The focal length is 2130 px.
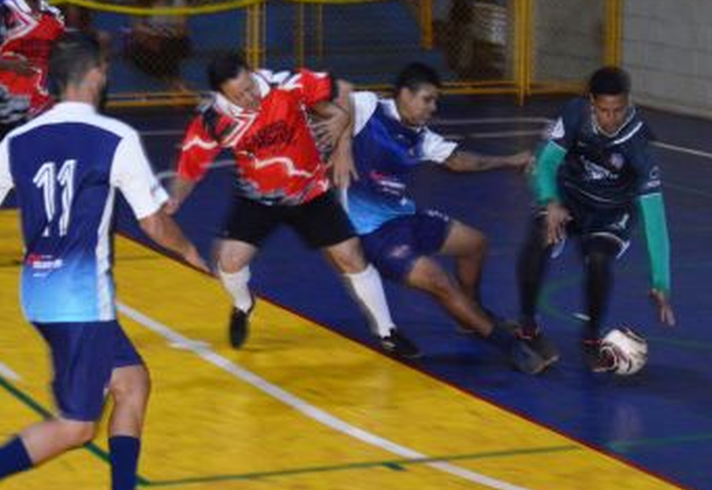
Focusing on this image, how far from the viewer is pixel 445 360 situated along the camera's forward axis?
37.1 ft

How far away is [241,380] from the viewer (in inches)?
423

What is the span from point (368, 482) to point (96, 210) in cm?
194

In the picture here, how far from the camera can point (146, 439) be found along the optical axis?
31.8 feet

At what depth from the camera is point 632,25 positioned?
2271 centimetres

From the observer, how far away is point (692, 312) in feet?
40.8

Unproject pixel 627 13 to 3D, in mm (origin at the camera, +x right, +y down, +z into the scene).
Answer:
(2899, -2467, 22808)

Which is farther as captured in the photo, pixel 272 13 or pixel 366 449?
pixel 272 13

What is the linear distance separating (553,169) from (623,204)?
41 centimetres

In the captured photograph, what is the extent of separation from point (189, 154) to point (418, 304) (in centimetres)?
268

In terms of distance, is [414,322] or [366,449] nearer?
[366,449]

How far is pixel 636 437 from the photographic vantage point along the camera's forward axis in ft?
32.1

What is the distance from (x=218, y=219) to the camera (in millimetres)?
15546

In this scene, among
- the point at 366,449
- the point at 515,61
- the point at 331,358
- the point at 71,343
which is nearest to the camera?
the point at 71,343

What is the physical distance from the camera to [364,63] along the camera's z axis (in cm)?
2395

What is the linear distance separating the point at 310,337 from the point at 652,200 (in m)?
2.18

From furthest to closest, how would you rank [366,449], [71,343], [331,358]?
[331,358], [366,449], [71,343]

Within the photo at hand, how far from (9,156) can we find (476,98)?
50.6 ft

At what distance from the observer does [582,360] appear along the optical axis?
11.2 m

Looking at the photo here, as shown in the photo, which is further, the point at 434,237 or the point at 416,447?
the point at 434,237

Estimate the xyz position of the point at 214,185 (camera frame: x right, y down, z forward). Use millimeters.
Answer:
(-1135, -476, 17134)

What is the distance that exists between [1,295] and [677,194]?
244 inches

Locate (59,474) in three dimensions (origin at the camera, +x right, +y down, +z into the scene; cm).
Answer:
(-128, 99, 914)
